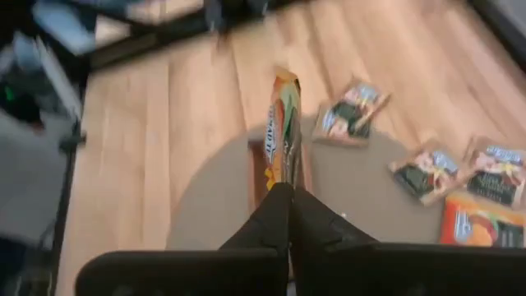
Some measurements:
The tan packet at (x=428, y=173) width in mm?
70

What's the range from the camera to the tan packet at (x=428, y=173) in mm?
326

